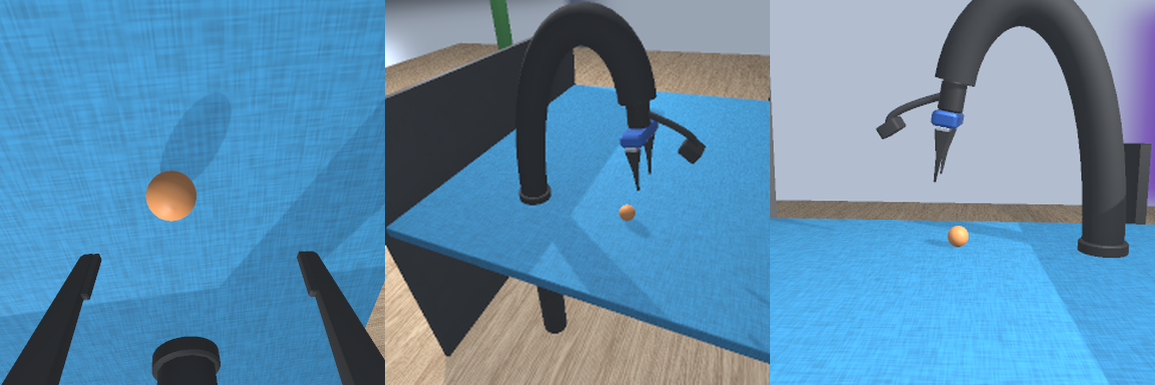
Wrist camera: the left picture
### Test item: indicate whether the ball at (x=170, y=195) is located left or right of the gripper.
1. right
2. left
2

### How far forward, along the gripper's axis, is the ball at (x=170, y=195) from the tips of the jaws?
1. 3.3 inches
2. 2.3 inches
1

